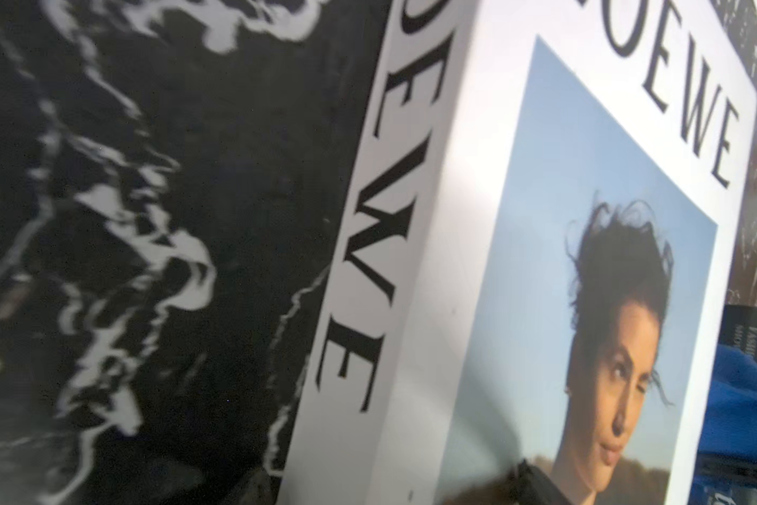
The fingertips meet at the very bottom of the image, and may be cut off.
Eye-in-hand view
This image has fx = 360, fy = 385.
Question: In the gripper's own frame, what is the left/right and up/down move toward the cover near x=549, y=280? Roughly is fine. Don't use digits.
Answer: four centimetres right, five centimetres up

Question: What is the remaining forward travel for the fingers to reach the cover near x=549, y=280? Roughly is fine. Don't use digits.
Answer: two centimetres

